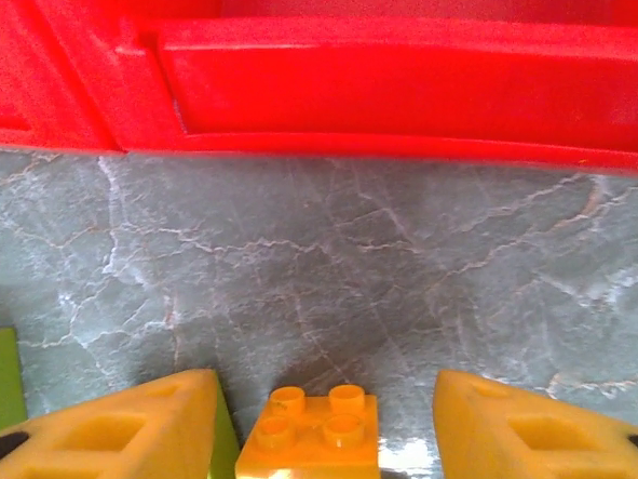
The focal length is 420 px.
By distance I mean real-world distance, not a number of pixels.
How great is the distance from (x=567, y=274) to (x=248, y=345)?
90 millimetres

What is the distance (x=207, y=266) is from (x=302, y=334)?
0.03 metres

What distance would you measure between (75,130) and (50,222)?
5.6 centimetres

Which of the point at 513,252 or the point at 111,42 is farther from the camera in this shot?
the point at 513,252

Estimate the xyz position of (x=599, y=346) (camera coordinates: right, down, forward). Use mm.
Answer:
(75, 29, 112)

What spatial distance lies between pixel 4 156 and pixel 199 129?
8.5 centimetres

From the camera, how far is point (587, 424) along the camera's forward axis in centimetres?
6.7

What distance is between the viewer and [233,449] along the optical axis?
0.12 metres

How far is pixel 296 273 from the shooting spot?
119 mm

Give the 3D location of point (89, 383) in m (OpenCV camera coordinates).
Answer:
(-0.071, 0.044, 0.130)

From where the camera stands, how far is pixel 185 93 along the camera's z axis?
2.93 inches

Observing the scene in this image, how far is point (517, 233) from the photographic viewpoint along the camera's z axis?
11.2 centimetres

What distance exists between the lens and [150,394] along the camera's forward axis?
3.13 inches

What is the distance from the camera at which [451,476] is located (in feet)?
0.27

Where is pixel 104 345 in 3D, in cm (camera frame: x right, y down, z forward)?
(-6.5, 3.2, 12.8)

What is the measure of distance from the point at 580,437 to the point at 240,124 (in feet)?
0.26

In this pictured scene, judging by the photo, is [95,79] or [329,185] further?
[329,185]

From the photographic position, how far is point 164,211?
122 mm

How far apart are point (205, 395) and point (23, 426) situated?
0.098ft

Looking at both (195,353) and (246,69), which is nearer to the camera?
(246,69)

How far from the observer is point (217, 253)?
0.399ft
